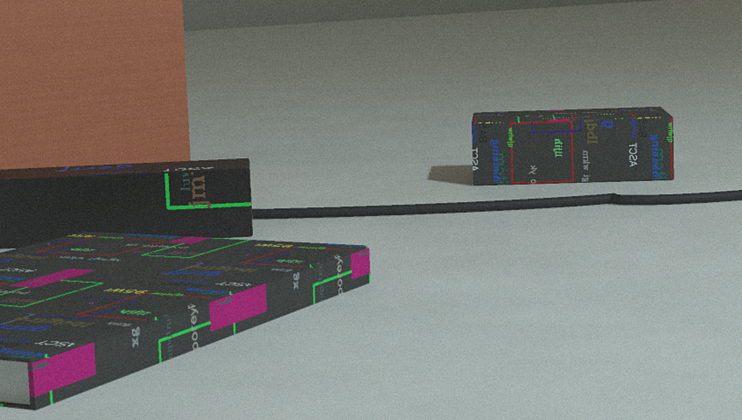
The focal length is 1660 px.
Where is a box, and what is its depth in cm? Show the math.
Location: (572, 146)
Opposite edges: (473, 148), (673, 143)
Span in the image = √((673 - 473)² + (148 - 143)²) = 200 px
Physical span ≈ 12.0 cm
Distance = focal length · physical span / span in the image = 1660 · 12.0 / 200 = 99.6 cm
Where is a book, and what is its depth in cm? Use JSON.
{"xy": [146, 303], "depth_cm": 59.5}
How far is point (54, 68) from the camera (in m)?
1.031
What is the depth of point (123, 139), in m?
1.078
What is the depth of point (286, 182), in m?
1.060
